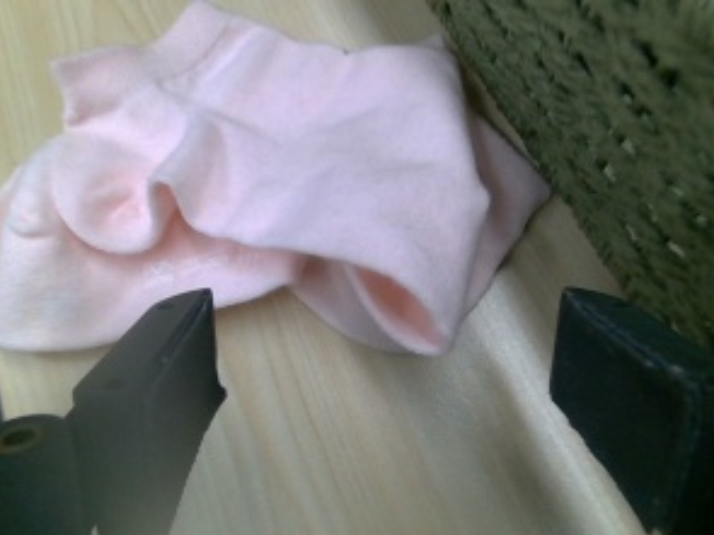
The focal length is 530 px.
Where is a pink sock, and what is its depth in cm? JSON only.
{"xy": [286, 156], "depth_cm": 15.4}
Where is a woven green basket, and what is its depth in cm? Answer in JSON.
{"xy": [671, 156], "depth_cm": 10.1}
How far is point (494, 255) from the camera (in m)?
0.15
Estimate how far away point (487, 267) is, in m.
0.15
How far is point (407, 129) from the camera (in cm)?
14.0
